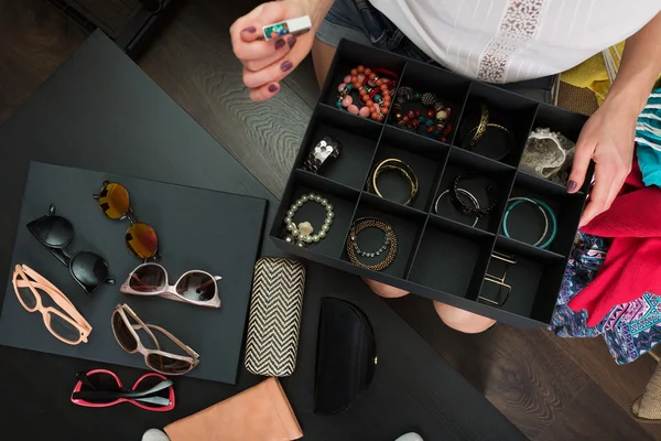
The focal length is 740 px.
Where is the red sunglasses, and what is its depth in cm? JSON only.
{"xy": [117, 394], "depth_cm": 103.3}
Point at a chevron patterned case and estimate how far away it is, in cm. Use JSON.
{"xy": [274, 316], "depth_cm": 103.2}
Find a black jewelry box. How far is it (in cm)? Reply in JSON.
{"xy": [435, 168], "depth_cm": 112.0}
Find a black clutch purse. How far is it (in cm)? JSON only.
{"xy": [343, 356], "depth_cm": 103.6}
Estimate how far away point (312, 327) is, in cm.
105.6
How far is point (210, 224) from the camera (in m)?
1.06
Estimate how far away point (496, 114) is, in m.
1.11
